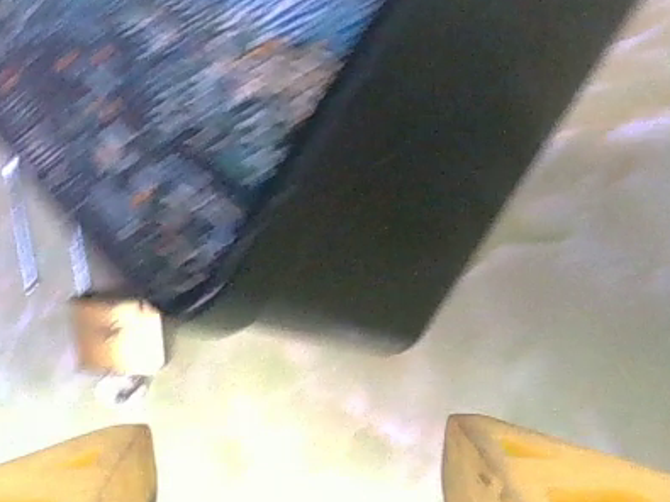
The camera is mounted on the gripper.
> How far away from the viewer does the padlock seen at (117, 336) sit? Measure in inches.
Approximately 8.6 inches.
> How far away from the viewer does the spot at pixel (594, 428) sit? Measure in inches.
Approximately 6.1 inches.
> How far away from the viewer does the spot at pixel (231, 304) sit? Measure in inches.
Approximately 4.4 inches.
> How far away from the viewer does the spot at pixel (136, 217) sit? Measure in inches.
Approximately 4.8 inches.
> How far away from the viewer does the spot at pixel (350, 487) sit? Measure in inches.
Approximately 7.2 inches.
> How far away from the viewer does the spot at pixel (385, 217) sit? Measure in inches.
Approximately 5.3 inches.
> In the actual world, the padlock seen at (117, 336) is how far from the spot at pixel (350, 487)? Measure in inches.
Approximately 3.6 inches.
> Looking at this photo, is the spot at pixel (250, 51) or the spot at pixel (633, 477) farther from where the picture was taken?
The spot at pixel (250, 51).
